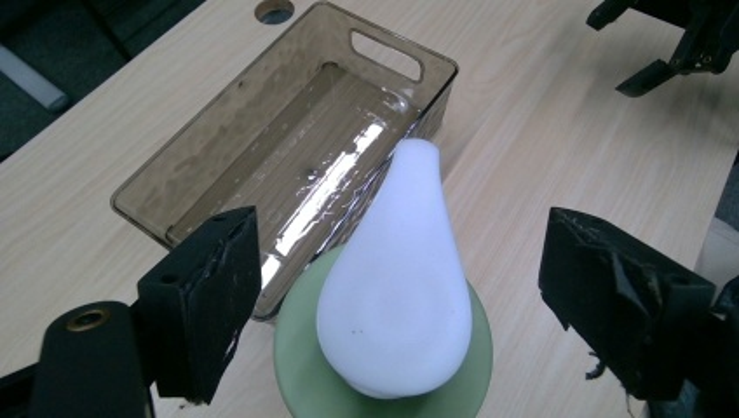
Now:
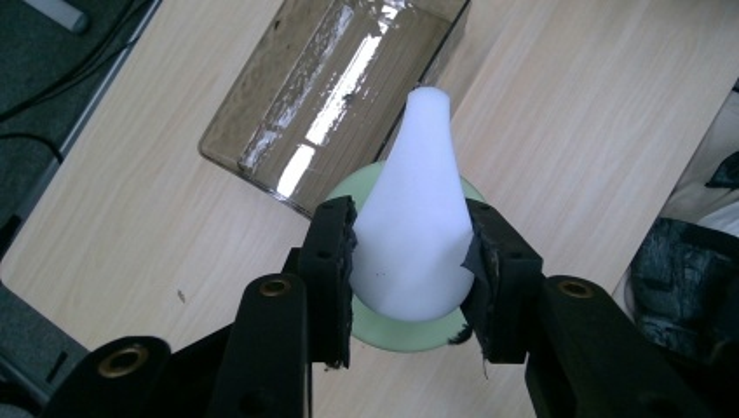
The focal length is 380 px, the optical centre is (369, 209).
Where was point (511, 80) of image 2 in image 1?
[490, 175]
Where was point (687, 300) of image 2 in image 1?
out of view
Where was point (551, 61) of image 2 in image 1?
[532, 161]
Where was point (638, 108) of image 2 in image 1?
[627, 216]
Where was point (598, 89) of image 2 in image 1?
[582, 193]
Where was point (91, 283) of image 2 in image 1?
out of view
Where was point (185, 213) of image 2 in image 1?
[81, 290]
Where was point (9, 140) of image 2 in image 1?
out of view
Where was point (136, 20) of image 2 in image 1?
hidden
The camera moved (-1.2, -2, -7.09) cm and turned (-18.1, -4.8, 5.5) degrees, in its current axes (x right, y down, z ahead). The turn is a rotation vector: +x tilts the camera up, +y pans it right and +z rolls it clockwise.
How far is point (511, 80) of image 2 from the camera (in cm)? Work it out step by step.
Same point in image 1: (490, 175)
Lens distortion: small
With the camera's turn undone = (490, 175) rotated by (18.1, 4.8, -5.5) degrees = (529, 28)
Disparity in y = 28 − 80 = -52 px
Pixels from centre = 28 − 209 = -181 px
Depth = (focal length × move down − pixels from centre × move ahead) ÷ disparity = (380 × (-2) − (-181) × (-7.09)) ÷ (-52) = (-760 − 1283.29) ÷ (-52) = -2043.29 ÷ (-52) = 39.3 cm
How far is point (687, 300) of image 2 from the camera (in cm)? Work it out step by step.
Same point in image 1: out of view, so can't triangulate
Depth ≈ 31.2 cm
